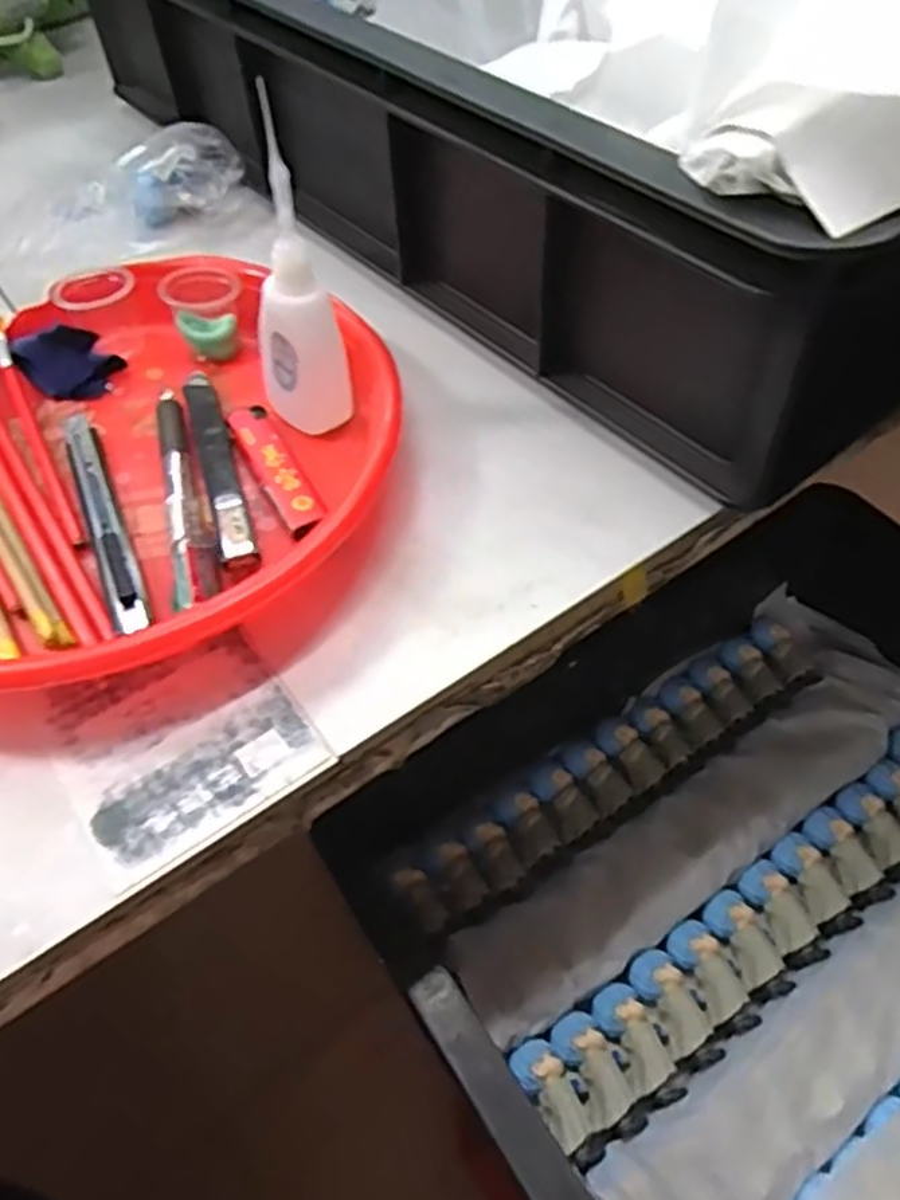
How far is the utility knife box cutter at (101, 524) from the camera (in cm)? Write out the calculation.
Edge pixels: (74, 414), (136, 632)
Real size across the line of sight ≈ 9.5 cm
Size in pixels = √((136 − 74)² + (632 − 414)²) = 227 px
Focal length ≈ 850 px
Distance from the camera = focal length × real size ÷ size in pixels = 850 × 9.5 ÷ 227 = 35.6 cm
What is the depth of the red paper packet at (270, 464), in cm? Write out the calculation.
Edge pixels: (240, 408), (310, 528)
Real size across the line of sight ≈ 6.0 cm
Size in pixels = √((310 − 240)² + (528 − 408)²) = 139 px
Distance from the camera = focal length × real size ÷ size in pixels = 850 × 6.0 ÷ 139 = 36.7 cm
